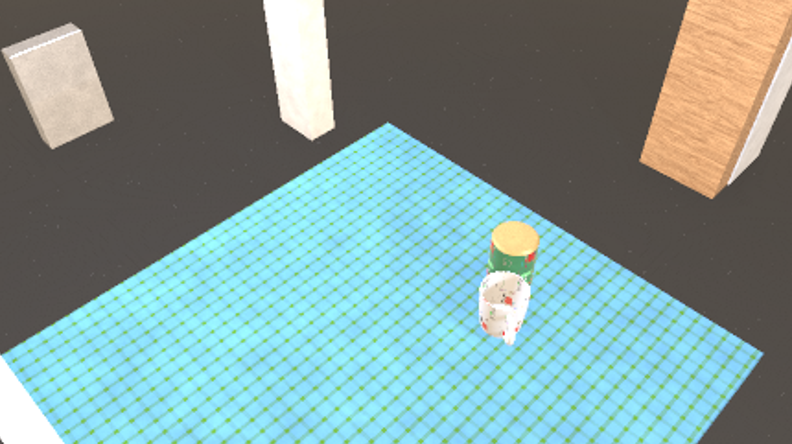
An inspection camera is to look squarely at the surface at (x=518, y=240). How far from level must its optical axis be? 90 deg.
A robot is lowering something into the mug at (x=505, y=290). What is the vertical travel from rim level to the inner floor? 0.07 m.
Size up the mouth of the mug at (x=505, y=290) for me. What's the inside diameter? 0.07 m.
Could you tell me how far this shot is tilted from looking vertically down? 45 deg.
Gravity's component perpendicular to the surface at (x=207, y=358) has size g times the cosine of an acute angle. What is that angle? 0 deg.
